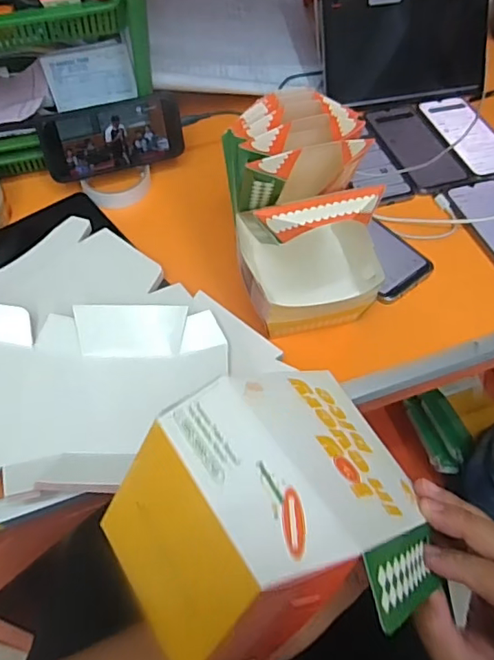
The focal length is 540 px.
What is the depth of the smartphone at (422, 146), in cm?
74.1
